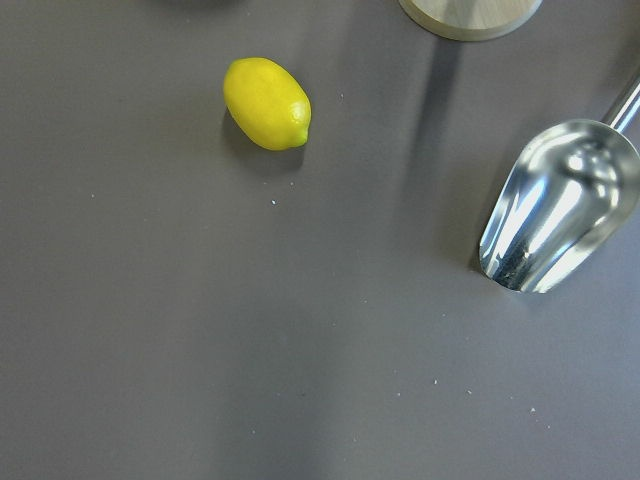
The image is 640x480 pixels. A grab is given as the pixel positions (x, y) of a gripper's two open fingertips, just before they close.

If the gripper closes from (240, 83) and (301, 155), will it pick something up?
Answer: No

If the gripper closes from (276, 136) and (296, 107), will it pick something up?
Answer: No

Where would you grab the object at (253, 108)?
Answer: [[221, 124], [317, 92]]

